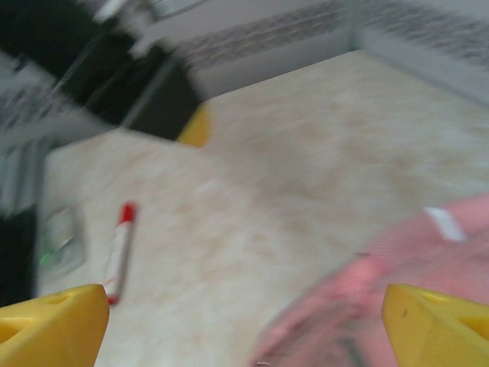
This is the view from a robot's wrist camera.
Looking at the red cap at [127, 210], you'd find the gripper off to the right in this shot.
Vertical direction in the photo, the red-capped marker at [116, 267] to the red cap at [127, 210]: up.
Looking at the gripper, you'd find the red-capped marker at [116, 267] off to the left in this shot.
